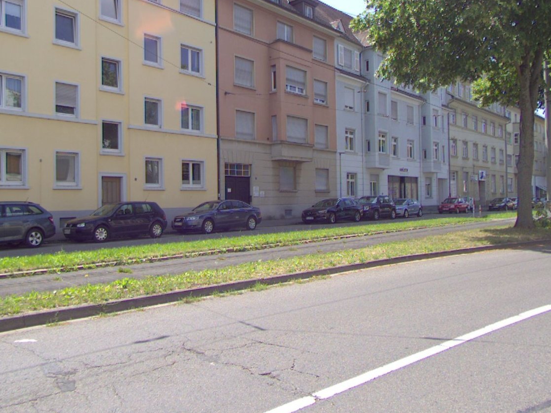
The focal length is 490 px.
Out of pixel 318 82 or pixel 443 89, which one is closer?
pixel 318 82

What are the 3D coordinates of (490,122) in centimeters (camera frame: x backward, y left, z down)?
(-7045, -2890, -1108)

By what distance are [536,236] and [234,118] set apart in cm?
1800

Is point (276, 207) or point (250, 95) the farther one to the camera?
point (276, 207)

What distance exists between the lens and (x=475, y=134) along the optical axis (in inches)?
2551

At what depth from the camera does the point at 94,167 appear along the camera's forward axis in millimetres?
21539

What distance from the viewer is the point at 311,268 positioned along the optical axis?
8786 millimetres

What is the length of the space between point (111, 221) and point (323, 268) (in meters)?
11.0

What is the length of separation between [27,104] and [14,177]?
9.69 ft

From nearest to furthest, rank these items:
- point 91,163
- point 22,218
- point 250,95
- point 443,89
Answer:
point 22,218, point 91,163, point 250,95, point 443,89

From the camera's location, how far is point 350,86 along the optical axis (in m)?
40.3

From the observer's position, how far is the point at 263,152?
3122cm

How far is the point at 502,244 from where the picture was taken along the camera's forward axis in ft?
43.2

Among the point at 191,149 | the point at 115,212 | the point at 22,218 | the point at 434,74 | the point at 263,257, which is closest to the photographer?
the point at 263,257

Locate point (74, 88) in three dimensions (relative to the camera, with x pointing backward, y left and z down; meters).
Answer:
(-20.60, 8.94, -5.06)

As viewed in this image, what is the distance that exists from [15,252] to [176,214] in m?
11.3

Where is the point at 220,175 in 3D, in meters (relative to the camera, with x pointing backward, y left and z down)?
(-28.05, 3.22, -1.76)

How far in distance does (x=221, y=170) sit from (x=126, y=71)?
26.0 feet

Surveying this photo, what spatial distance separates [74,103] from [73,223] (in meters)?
6.62

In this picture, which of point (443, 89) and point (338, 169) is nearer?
point (338, 169)

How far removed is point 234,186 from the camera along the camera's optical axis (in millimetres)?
29359

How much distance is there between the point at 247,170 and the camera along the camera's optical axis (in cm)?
3018

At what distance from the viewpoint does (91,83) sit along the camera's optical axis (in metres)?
21.2
